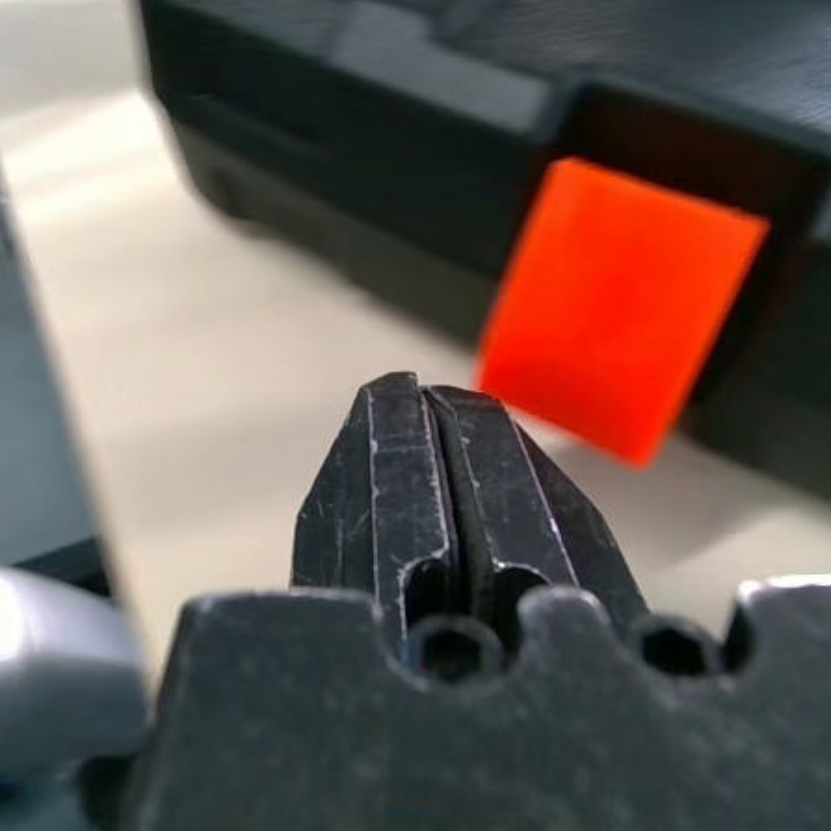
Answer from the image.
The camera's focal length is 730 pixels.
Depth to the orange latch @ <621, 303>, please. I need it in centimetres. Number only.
10.6
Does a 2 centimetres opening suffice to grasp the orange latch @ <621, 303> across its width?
nope
